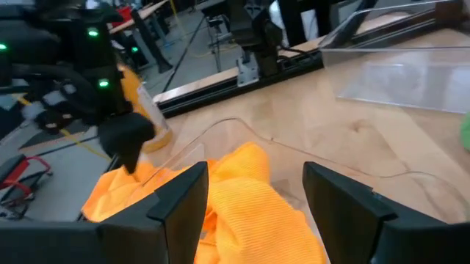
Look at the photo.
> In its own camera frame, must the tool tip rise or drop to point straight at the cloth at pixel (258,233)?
Down.
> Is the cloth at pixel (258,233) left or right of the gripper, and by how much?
Right by 8mm.
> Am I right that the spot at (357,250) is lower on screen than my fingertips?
Yep.
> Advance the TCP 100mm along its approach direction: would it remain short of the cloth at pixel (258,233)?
Nope.
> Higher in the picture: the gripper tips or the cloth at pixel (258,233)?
The gripper tips.
